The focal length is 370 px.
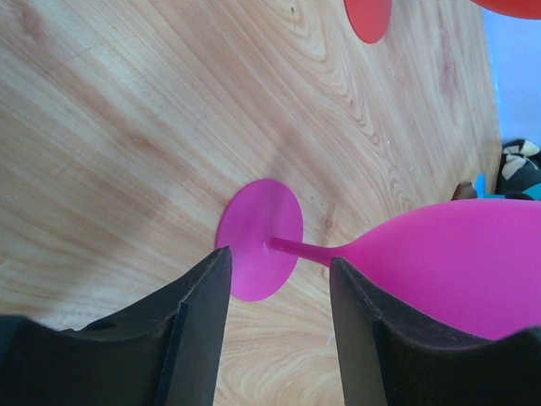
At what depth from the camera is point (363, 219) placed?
0.316 meters

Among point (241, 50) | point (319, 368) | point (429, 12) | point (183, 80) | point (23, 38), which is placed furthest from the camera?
point (429, 12)

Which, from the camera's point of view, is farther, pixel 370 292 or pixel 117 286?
pixel 117 286

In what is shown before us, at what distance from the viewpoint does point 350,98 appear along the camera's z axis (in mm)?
279

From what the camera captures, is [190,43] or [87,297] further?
[190,43]

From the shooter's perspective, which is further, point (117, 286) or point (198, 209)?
point (198, 209)

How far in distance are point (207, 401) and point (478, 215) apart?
4.47 inches

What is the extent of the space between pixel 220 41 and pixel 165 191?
0.261ft

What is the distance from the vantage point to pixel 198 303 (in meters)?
0.095

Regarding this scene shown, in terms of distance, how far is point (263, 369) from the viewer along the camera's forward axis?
0.237 metres

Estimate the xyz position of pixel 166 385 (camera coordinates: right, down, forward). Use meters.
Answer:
(-0.020, 0.035, 0.069)

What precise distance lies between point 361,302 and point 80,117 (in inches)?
4.76

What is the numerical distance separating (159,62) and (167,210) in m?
0.066

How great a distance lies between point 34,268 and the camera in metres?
0.133

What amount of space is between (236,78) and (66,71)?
0.274ft

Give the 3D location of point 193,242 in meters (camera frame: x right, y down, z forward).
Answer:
(-0.039, 0.020, 0.185)

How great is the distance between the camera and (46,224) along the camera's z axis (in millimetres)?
135

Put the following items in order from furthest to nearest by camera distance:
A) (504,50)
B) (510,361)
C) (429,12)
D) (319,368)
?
(504,50), (429,12), (319,368), (510,361)

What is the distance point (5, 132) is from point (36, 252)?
43 mm

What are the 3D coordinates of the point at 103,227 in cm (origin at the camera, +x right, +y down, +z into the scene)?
(-6.8, 1.0, 15.1)

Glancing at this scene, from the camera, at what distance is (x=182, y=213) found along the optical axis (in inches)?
7.01

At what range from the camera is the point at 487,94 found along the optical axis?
0.576 metres

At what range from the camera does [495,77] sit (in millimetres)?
591
